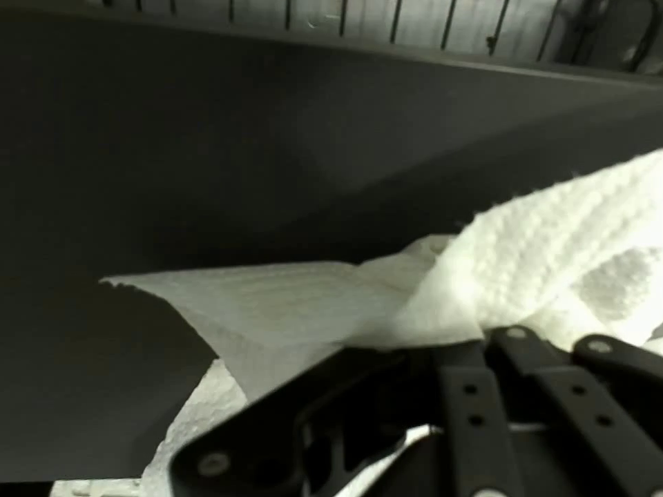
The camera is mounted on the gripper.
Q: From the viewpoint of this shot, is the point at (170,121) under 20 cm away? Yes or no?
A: Yes.
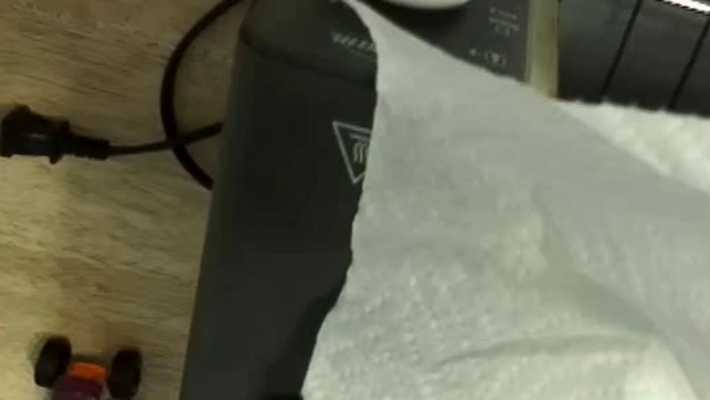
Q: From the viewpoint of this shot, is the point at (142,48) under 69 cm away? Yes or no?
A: Yes.
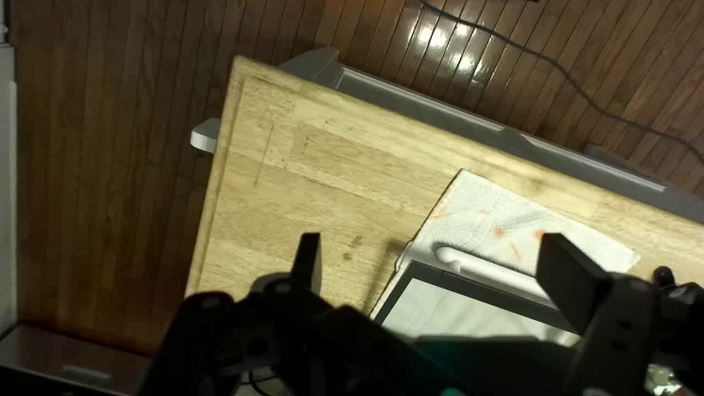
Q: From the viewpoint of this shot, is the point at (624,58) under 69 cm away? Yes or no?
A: No.
